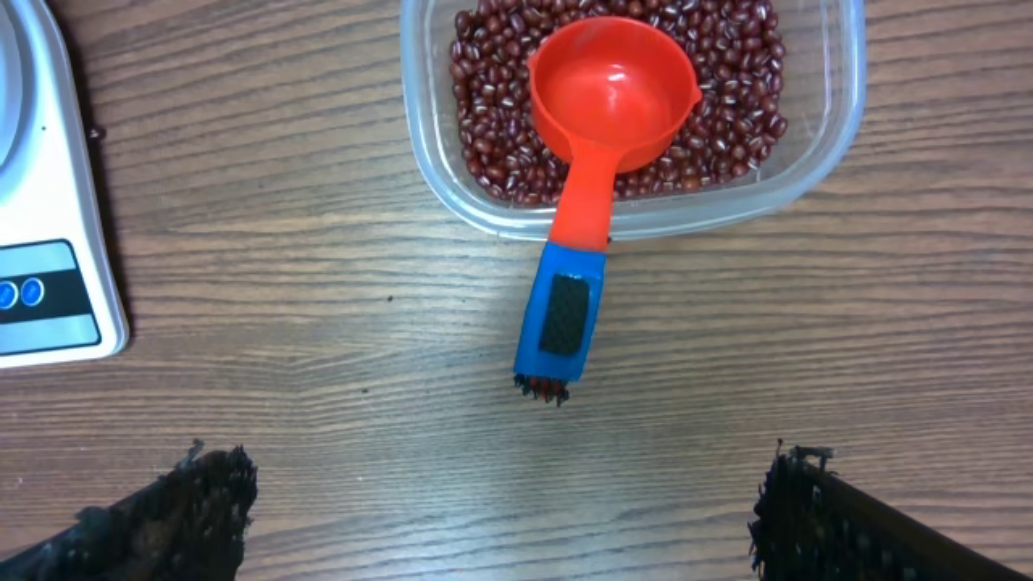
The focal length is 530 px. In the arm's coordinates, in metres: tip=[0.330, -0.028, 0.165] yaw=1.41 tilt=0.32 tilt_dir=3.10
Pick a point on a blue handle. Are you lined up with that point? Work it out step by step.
Blue handle: pixel (551, 352)
Where the gripper would land: (522, 371)
Offset right in the picture ≈ 0.009 m
Offset up in the picture ≈ 0.006 m
Picture right, in the arm's axes = (cos(yaw), sin(yaw)) = (cos(1.41), sin(1.41)) = (0.160, 0.987)
Picture up, in the arm's axes = (-sin(yaw), cos(yaw)) = (-0.987, 0.160)
Move = offset right × picture right + offset up × picture up = 0.009 × (0.160, 0.987) + 0.006 × (-0.987, 0.160) = (-0.004, 0.010) m
Target = tip + move = (0.330, -0.028) + (-0.004, 0.010) = (0.326, -0.018) m
Length of the move = √((-0.004)² + 0.010²) = 0.011 m
Lined up (within 0.02 m)? 0.011 < 0.02, so yes
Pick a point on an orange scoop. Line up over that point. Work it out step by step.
Orange scoop: pixel (615, 87)
Where the gripper would land: (522, 371)
Offset right in the picture ≈ 0.037 m
Offset up in the picture ≈ 0.106 m
Picture right, in the arm's axes = (cos(yaw), sin(yaw)) = (cos(1.41), sin(1.41)) = (0.160, 0.987)
Picture up, in the arm's axes = (-sin(yaw), cos(yaw)) = (-0.987, 0.160)
Move = offset right × picture right + offset up × picture up = 0.037 × (0.160, 0.987) + 0.106 × (-0.987, 0.160) = (-0.099, 0.053) m
Target = tip + move = (0.330, -0.028) + (-0.099, 0.053) = (0.231, 0.025) m
Length of the move = √((-0.099)² + 0.053²) = 0.112 m
Lined up before the move (within 0.02 m)? 0.112 ≥ 0.02, so no
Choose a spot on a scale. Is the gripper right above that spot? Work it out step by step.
Scale: pixel (62, 315)
Where the gripper would land: (522, 371)
Offset right in the picture ≈ -0.236 m
Offset up in the picture ≈ 0.001 m
Picture right, in the arm's axes = (cos(yaw), sin(yaw)) = (cos(1.41), sin(1.41)) = (0.160, 0.987)
Picture up, in the arm's axes = (-sin(yaw), cos(yaw)) = (-0.987, 0.160)
Move = offset right × picture right + offset up × picture up = -0.236 × (0.160, 0.987) + 0.001 × (-0.987, 0.160) = (-0.039, -0.233) m
Target = tip + move = (0.330, -0.028) + (-0.039, -0.233) = (0.291, -0.261) m
Length of the move = √((-0.039)² + (-0.233)²) = 0.236 m
Lined up (within 0.02 m)? 0.236 ≥ 0.02, so no
